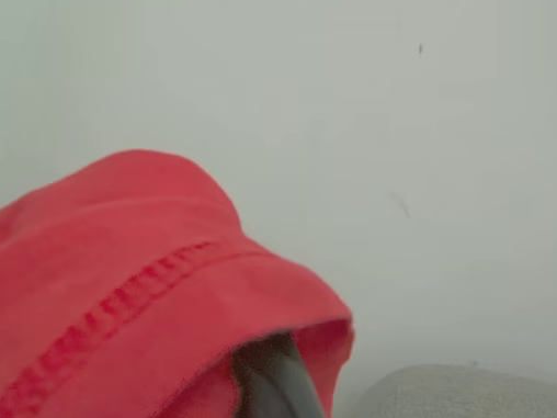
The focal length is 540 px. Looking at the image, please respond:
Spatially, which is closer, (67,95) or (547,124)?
(547,124)

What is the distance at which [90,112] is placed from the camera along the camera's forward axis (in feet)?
2.115

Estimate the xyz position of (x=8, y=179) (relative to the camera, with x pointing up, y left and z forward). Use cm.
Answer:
(4.2, 37.1, 70.4)

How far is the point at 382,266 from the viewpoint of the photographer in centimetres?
63.7

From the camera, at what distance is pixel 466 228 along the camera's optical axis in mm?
601

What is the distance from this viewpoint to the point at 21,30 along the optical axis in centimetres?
62.4

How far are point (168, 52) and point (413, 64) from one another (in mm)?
263

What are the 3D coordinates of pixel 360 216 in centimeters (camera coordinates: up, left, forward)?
(-0.9, -9.0, 62.1)

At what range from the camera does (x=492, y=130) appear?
560 millimetres

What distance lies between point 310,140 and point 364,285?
0.613 feet

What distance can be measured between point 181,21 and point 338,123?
203mm

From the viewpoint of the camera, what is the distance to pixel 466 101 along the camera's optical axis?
556 mm

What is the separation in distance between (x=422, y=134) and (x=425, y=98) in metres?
0.037

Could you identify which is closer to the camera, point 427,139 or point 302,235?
point 427,139

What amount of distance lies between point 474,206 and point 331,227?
0.504 feet

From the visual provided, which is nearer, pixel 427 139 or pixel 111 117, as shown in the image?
pixel 427 139

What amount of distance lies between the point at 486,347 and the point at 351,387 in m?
0.176

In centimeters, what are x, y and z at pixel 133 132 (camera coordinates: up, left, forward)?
(9.4, 17.8, 64.1)

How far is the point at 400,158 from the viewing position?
1.934ft

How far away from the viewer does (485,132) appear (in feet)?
1.845

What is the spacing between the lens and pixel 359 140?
591 millimetres
